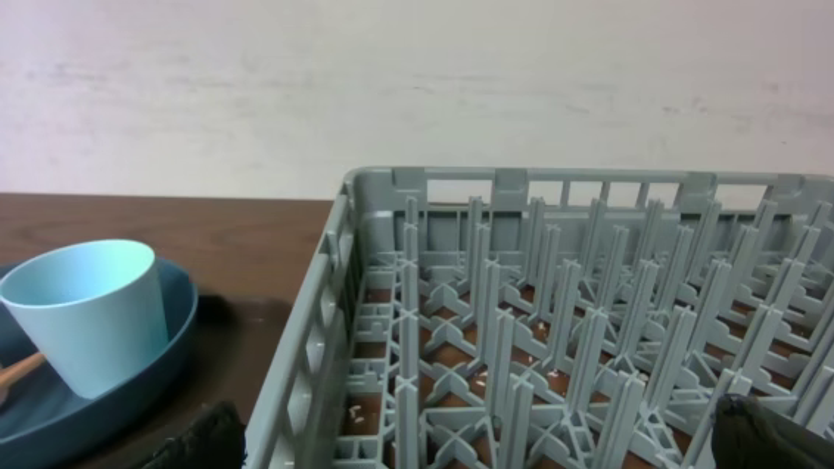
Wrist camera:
The separation between the fingertips and the light blue cup at [109, 310] measures 26.7 cm.
